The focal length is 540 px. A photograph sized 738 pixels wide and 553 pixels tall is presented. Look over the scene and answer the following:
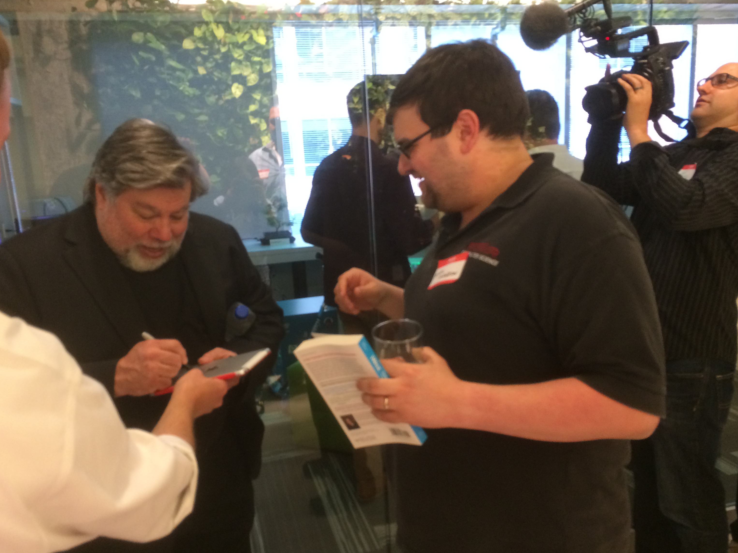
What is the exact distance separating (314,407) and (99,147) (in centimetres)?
126

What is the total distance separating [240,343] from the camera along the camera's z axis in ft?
5.19

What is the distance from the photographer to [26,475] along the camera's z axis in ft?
1.80

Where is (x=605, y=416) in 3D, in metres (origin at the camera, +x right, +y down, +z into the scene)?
(0.37, 0.22, 0.84)

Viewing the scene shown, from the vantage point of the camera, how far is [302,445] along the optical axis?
2265 mm

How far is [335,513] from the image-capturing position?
7.45 ft

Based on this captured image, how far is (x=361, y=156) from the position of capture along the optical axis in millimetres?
2075

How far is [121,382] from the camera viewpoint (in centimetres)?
126

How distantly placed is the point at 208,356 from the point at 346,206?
896 mm

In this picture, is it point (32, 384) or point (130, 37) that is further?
point (130, 37)

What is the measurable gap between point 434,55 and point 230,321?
0.95 metres

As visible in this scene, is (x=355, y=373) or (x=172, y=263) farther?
(x=172, y=263)

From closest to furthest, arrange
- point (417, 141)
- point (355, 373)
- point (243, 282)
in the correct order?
point (355, 373), point (417, 141), point (243, 282)

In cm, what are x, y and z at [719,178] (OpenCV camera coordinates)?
(98, -27, 149)

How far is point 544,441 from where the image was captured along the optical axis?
97cm

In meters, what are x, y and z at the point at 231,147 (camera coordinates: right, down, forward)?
(-0.52, -0.48, 2.03)

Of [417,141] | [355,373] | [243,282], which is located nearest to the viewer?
[355,373]

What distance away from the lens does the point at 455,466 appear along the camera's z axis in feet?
3.40

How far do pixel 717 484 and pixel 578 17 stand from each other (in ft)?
5.45

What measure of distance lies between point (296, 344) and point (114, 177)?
104 cm

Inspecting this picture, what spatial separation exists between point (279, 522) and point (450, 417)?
64.7 inches

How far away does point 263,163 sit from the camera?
2.06 meters
